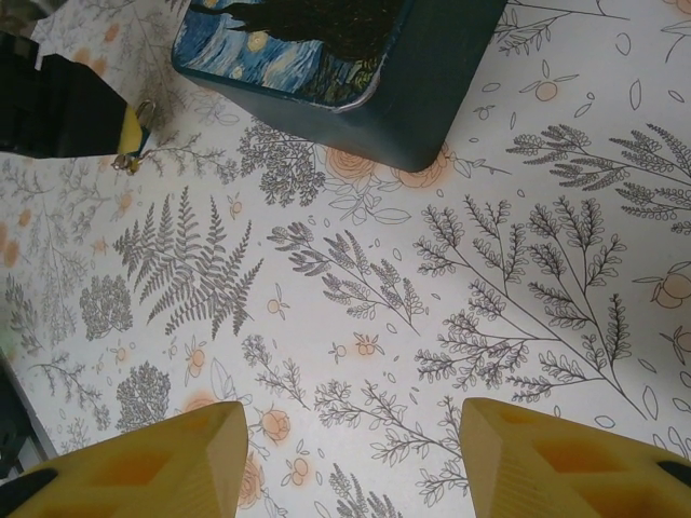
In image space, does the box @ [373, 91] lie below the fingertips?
No.

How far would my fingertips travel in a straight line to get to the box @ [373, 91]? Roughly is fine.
About 110 millimetres.

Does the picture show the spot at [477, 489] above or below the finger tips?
Below.

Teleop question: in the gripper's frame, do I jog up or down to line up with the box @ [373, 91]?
Up.

